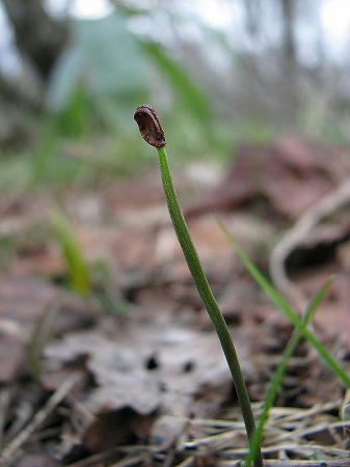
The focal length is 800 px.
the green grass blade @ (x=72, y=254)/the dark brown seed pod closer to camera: the dark brown seed pod
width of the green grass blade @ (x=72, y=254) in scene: 0.5 centimeters
